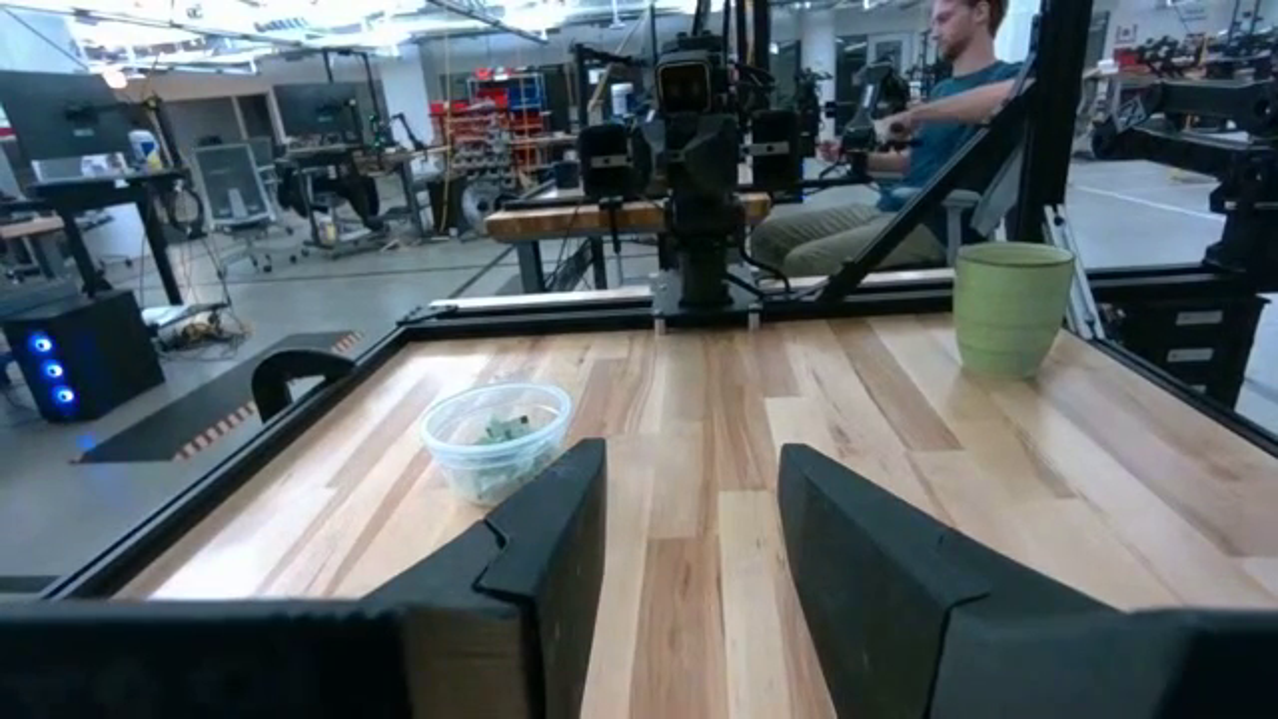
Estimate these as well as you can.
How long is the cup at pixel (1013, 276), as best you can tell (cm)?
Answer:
11.8
